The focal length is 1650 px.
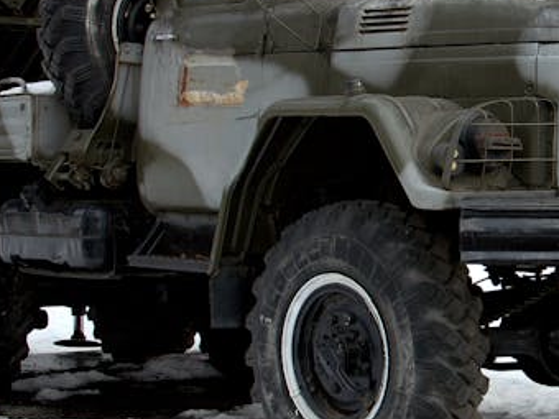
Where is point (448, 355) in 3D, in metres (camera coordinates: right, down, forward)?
(0.64, 0.56, 6.27)

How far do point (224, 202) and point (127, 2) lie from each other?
170 cm

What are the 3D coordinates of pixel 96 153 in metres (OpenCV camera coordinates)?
(-0.94, -0.29, 8.49)

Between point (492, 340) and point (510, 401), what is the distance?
2.61 metres

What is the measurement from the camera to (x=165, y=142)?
807cm

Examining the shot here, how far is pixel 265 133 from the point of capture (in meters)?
7.16

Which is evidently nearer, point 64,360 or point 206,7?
point 206,7

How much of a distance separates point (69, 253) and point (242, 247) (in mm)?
1391

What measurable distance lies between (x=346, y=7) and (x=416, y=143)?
3.83 ft

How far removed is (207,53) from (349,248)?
5.33 ft

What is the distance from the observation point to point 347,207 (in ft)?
22.3

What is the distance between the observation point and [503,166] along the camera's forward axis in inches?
255

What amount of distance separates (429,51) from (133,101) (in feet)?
6.78

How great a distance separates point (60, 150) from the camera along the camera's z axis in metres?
8.73

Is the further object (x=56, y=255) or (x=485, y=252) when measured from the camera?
(x=56, y=255)

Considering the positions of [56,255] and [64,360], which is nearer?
[56,255]

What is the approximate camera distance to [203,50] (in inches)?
310

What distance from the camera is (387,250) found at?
650 centimetres

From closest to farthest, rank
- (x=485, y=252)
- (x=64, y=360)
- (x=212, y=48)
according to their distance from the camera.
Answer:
(x=485, y=252) → (x=212, y=48) → (x=64, y=360)

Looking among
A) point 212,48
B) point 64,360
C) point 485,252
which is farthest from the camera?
point 64,360

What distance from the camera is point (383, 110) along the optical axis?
643cm

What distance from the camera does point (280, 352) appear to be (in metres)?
6.98

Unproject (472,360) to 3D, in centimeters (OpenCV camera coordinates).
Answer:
(74, 58, 630)
